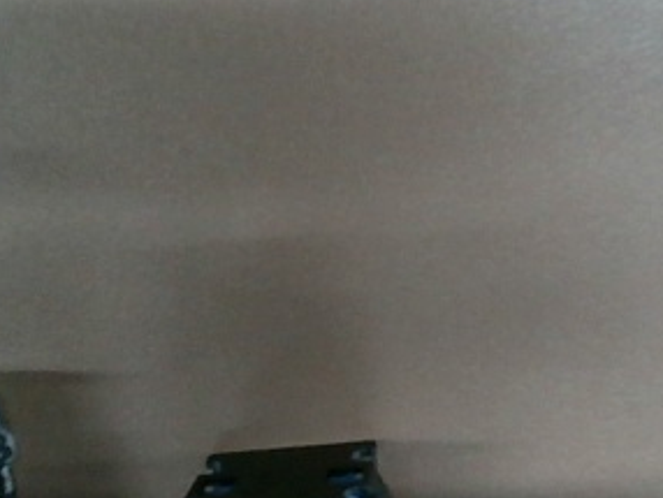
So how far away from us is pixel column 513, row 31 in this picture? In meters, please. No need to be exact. Roughly 0.14 m
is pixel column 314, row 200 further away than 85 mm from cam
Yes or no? Yes
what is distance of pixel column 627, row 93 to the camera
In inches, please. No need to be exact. Roughly 6 in
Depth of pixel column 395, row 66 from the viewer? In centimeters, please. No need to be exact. Roughly 15 cm
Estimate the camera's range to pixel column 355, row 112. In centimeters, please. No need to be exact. Roughly 15 cm
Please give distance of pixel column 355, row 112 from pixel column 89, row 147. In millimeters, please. Roughly 45 mm
